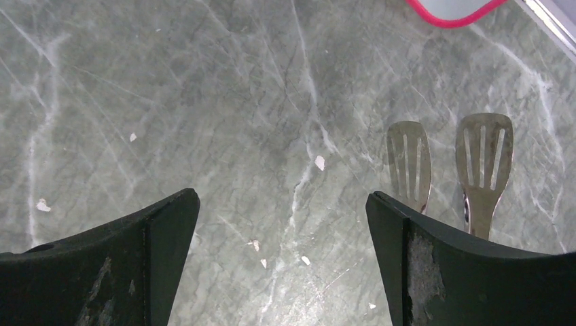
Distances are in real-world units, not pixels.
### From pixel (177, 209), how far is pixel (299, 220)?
around 11.1 centimetres

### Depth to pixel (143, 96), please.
around 20.2 centimetres

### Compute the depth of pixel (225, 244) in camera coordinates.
around 21.7 centimetres

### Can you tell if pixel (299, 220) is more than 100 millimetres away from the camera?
yes

